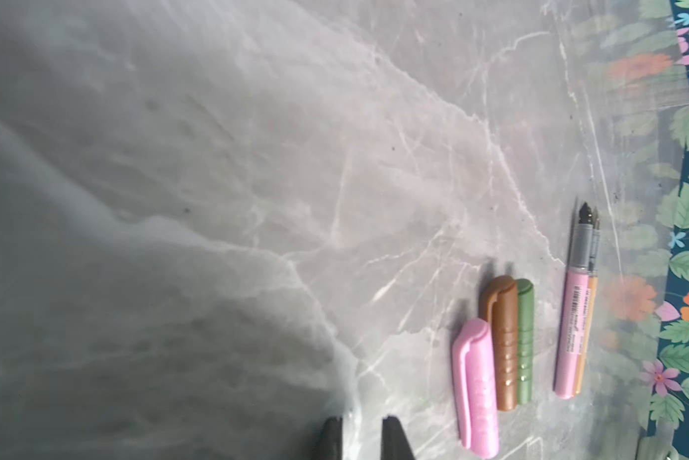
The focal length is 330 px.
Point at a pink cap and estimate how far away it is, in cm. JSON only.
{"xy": [474, 381], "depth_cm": 13.7}
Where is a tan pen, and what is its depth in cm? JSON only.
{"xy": [501, 301], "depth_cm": 14.4}
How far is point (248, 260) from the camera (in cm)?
7.7
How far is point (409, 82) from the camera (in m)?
0.106
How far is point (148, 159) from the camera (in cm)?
6.2
